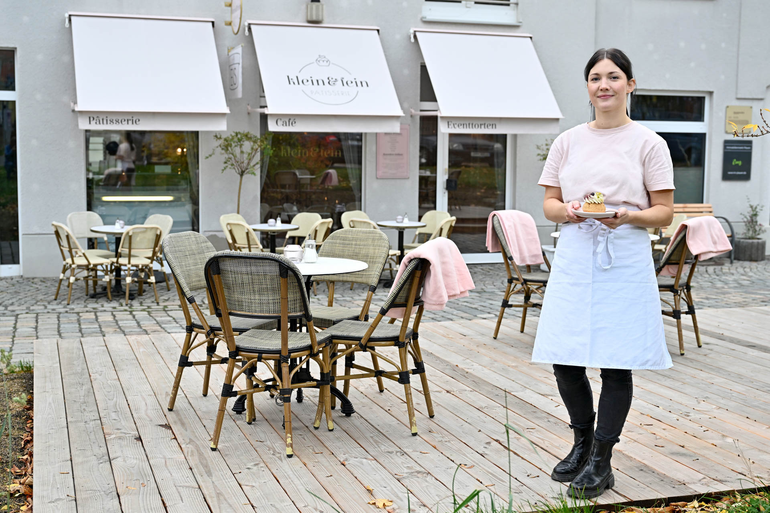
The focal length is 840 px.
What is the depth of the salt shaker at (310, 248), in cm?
466.4
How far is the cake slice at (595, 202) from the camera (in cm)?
311.5
